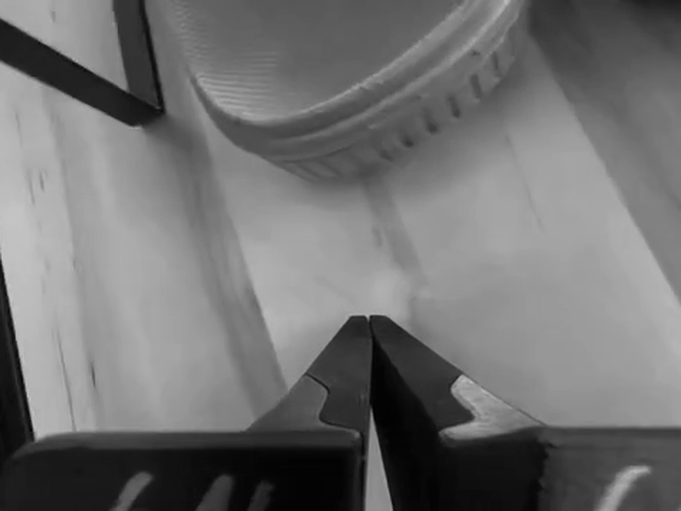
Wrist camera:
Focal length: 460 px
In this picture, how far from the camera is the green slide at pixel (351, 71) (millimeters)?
Roughly 86 mm.
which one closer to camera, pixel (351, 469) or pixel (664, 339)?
Pixel (351, 469).
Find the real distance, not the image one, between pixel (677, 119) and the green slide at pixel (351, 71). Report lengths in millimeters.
Roughly 67 mm.
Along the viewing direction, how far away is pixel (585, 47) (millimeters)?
Roughly 102 mm.
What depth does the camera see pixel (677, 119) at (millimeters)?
Roughly 94 mm.
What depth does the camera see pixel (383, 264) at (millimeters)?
Roughly 112 mm.
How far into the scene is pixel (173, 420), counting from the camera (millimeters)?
Roughly 128 mm.
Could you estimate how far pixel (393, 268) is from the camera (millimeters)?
Roughly 111 mm.
